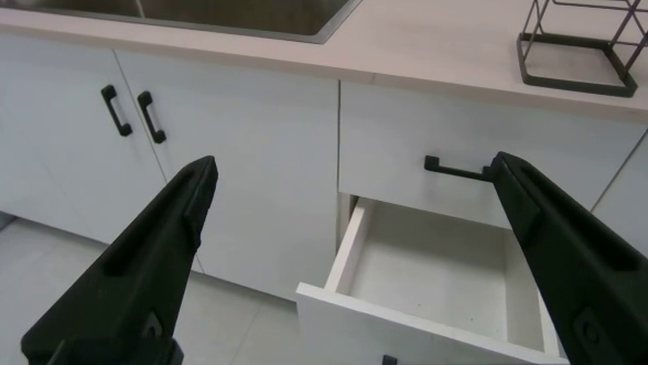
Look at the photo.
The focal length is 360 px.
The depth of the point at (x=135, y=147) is 723 mm.
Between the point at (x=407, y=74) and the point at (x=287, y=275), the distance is 553 mm.
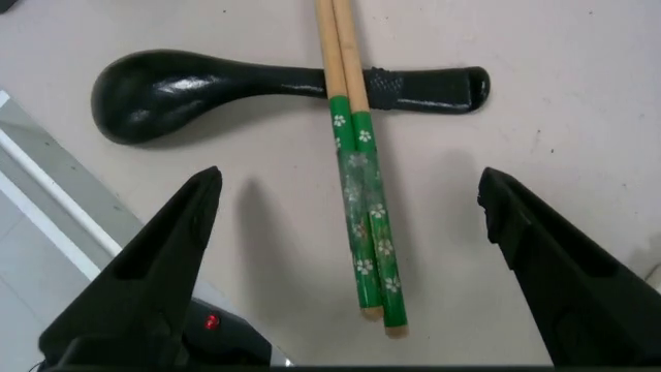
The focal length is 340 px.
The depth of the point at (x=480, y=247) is 131 mm.
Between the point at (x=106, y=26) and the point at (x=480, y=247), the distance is 189 mm.
